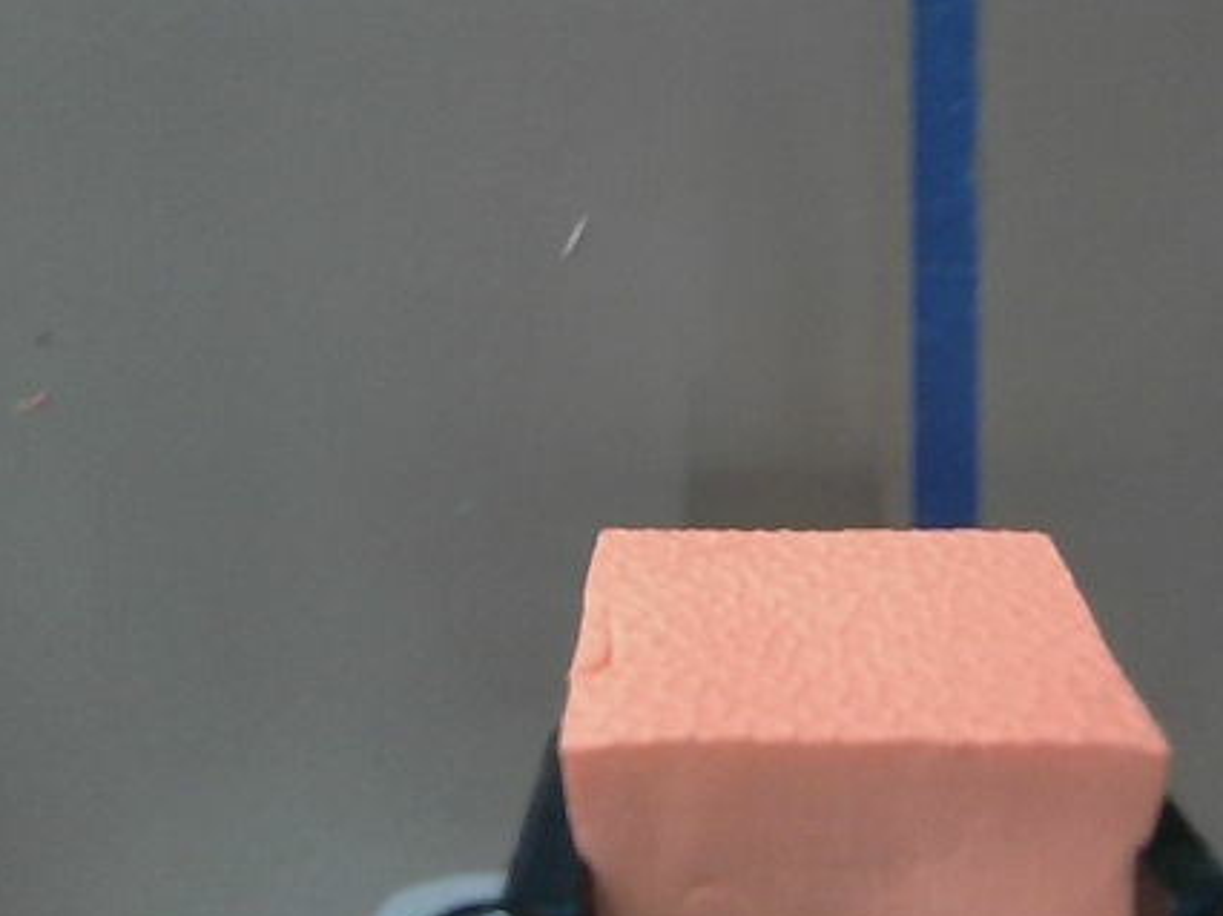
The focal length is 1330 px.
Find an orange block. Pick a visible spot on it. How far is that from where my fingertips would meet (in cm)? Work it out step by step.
Where the fingertips would meet: pixel (834, 797), depth ~ 16.0 cm
Orange block: pixel (865, 765), depth ~ 11.0 cm
Forward = object depth - fingertip depth = 11.0 - 16.0 = -5.0 cm
Right of the fingertips ~ -0.1 cm
Down from the fingertips ~ -2.1 cm
Distance = sqrt(forward**2 + right**2 + down**2) = sqrt((-5.0)**2 + (-0.1)**2 + (-2.1)**2) = 5.4 cm
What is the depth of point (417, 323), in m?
0.20
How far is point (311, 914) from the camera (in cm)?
20.6
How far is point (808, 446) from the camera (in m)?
0.20
